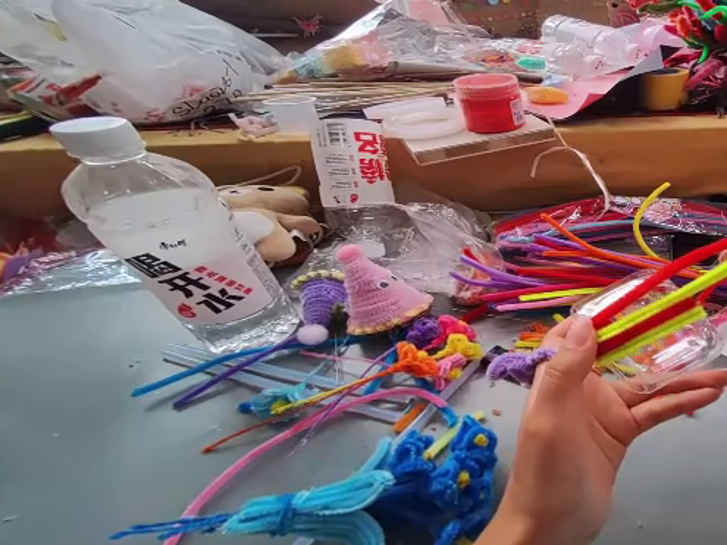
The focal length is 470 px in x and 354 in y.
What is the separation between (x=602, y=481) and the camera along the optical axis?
0.616ft

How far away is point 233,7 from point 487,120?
0.65 meters

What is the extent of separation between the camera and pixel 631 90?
44.4cm

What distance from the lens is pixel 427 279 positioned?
428 mm

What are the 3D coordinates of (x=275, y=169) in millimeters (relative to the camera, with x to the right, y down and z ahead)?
(-87, -149, 599)

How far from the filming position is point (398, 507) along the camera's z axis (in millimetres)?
269

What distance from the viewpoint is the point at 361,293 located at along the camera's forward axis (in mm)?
400

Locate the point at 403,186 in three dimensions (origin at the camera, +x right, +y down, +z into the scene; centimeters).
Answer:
(3.5, -12.1, 53.3)

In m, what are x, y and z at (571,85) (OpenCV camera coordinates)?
(0.244, -0.332, 0.556)

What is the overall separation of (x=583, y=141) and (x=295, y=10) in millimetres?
626

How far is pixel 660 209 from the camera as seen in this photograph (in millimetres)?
401

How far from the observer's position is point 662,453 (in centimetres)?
25.2

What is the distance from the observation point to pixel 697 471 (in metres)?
0.24

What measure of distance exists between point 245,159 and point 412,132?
0.20 m

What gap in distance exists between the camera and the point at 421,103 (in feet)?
1.62
